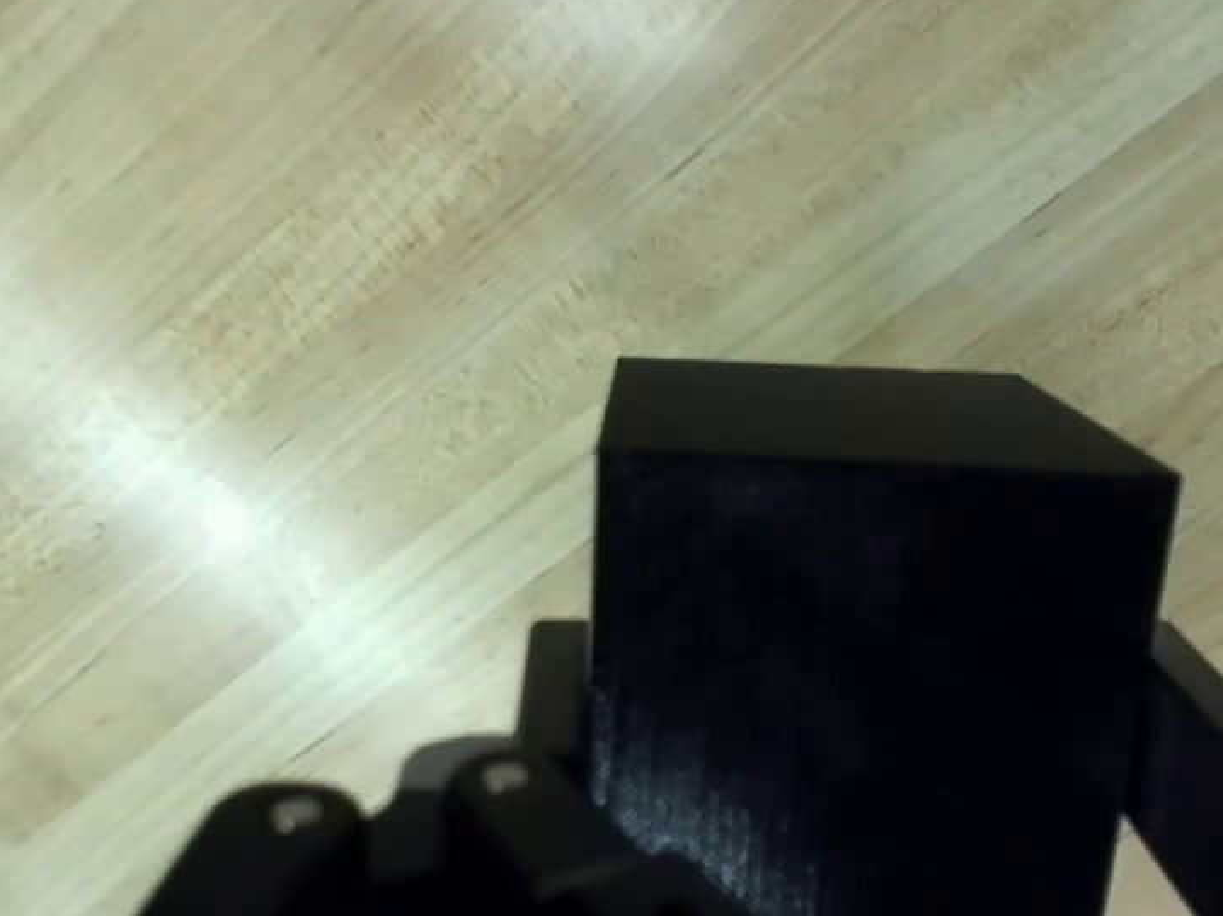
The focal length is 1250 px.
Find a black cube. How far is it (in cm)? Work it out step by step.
Position in the image: (881, 618)
Edge pixels: (590, 643), (1139, 679)
Size in the image = √((1139 - 590)² + (679 - 643)²) = 550 px
True size ≈ 6.4 cm
Depth = focal length × true size / size in the image = 1250 × 6.4 / 550 = 14.5 cm
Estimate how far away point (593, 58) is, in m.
0.276
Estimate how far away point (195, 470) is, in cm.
32.0
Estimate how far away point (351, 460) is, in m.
0.314
